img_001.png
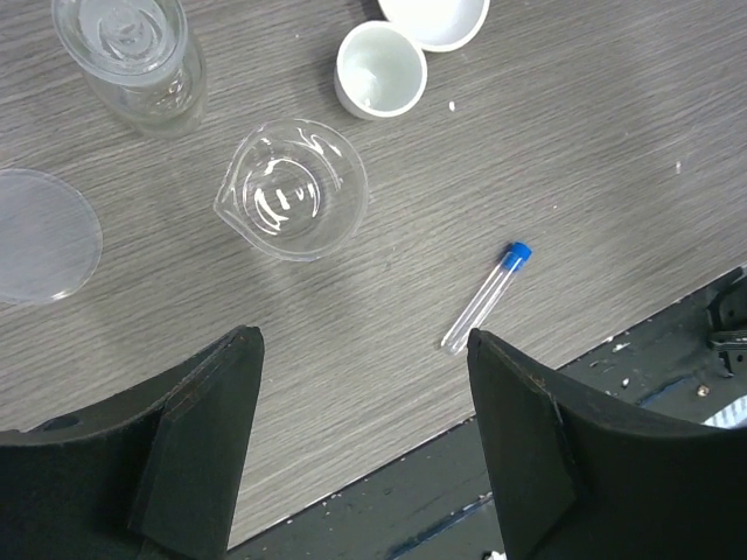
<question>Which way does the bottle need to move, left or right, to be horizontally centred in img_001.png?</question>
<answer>Right</answer>
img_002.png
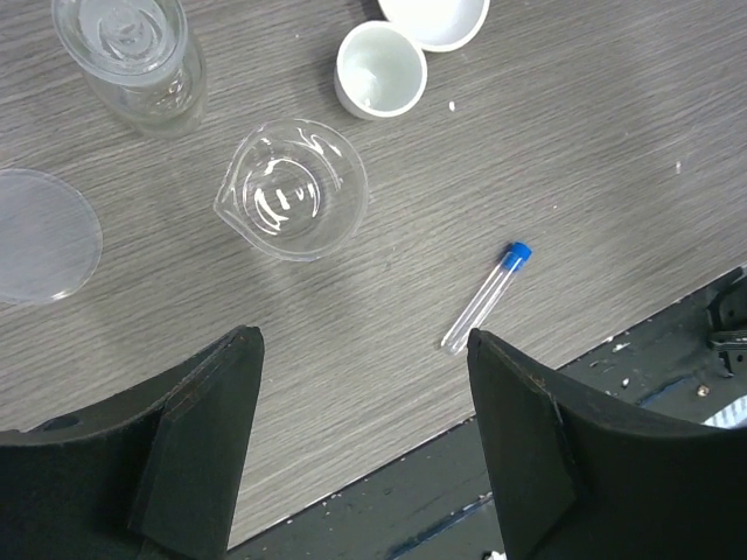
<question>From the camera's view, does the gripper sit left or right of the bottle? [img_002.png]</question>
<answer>Right</answer>
